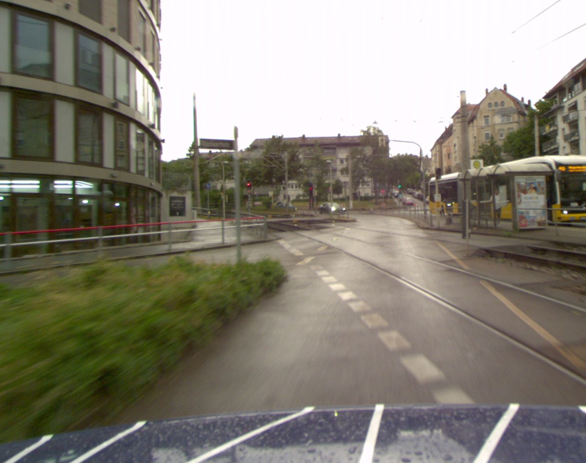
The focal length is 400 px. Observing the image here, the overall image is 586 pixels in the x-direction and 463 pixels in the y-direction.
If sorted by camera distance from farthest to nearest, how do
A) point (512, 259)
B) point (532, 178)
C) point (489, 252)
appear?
1. point (532, 178)
2. point (489, 252)
3. point (512, 259)

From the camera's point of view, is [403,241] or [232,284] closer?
[232,284]

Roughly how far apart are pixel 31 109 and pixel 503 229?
20.1 metres

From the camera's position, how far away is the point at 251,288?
657 centimetres

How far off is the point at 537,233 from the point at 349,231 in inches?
385

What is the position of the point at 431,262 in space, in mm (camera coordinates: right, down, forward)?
(3689, 836, 9944)

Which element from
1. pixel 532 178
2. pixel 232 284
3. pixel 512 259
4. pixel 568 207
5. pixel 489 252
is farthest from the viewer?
pixel 568 207

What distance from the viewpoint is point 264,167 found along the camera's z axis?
207 ft

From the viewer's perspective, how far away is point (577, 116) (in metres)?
45.7

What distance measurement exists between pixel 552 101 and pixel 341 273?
73.1 metres

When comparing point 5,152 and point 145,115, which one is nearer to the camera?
point 5,152

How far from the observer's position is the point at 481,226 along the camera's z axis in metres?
16.5

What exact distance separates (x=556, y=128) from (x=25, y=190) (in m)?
61.9

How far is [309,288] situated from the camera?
7.82 metres

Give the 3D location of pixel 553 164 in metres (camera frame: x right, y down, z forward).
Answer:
(11.29, -2.87, 15.06)

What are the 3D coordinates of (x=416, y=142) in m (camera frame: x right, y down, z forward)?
(9.10, -6.40, 27.27)

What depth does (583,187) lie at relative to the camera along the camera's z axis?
16249 mm

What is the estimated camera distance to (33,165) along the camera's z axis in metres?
15.6

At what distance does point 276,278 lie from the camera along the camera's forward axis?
25.6 ft

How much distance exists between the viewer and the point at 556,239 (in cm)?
1174

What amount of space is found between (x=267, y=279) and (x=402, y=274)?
10.7ft

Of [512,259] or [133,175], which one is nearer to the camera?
[512,259]

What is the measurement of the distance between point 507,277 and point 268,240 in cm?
1169
